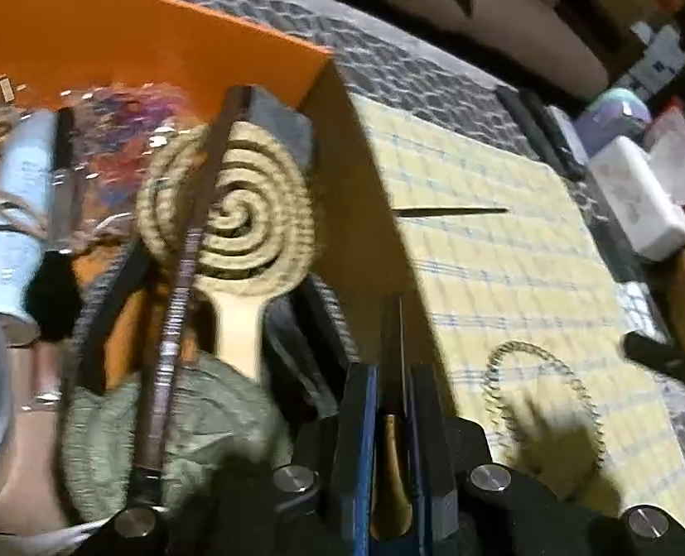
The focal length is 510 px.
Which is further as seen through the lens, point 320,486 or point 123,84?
point 123,84

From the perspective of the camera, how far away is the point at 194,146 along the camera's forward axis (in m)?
0.230

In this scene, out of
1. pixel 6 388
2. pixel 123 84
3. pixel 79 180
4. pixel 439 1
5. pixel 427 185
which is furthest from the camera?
pixel 439 1

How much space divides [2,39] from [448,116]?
1.535ft

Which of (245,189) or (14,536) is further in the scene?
(245,189)

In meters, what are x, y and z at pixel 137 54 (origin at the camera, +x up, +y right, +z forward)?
(0.125, -0.120, 0.255)

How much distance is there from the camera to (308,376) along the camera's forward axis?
214mm

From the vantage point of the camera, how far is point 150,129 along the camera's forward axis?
0.801 ft

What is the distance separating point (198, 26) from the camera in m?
0.253

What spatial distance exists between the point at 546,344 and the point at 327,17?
426 mm

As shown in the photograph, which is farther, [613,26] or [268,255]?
[613,26]

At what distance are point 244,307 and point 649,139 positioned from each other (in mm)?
735

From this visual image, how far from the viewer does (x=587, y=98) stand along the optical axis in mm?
1420

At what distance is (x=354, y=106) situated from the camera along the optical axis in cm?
27.1

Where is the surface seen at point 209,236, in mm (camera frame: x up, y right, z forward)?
(18, -60, 222)

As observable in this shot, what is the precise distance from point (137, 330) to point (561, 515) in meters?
0.194

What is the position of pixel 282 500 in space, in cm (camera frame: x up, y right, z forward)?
(-3.5, -1.0, 7.5)

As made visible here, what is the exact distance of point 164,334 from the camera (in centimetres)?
16.6

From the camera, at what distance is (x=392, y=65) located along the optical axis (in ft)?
1.818

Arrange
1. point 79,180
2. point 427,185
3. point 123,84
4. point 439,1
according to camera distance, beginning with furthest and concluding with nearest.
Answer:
1. point 439,1
2. point 427,185
3. point 123,84
4. point 79,180

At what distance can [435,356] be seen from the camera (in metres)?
0.205

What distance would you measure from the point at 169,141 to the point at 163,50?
7.1cm

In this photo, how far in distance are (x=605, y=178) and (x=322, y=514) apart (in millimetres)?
709
